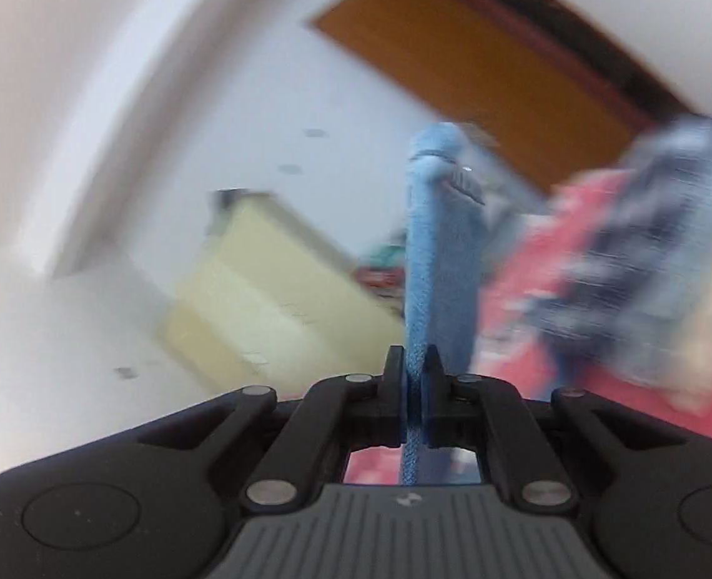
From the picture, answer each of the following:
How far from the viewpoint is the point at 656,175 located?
0.990 feet

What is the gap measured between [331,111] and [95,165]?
4.797ft

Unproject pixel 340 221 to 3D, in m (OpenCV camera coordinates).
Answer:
(-0.096, -0.416, 2.836)

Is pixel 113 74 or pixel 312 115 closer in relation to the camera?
pixel 113 74

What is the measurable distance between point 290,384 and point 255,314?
0.435 m

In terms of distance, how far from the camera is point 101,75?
212.6cm

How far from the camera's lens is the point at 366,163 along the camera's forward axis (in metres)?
2.745

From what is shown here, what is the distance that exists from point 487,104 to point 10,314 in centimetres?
277.1

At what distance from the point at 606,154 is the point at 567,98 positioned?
0.379 meters

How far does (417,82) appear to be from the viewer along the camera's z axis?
7.347 ft

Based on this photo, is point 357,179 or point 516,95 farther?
point 357,179

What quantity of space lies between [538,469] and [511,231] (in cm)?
234.8

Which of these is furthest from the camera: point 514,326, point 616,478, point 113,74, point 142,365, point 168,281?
point 168,281

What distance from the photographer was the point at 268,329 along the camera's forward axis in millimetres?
2588

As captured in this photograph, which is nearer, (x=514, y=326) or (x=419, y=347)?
(x=419, y=347)

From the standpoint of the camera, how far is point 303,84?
2.743 metres

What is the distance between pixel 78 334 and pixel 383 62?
2.234 metres

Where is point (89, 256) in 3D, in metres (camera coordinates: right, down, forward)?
(-1.875, -0.187, 2.894)

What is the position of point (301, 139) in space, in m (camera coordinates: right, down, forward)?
(-0.356, -0.933, 2.821)

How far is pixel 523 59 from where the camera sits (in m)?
2.258

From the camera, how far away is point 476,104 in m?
2.204

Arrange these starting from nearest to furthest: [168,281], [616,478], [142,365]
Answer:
1. [616,478]
2. [142,365]
3. [168,281]

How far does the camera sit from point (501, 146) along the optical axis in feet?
7.148
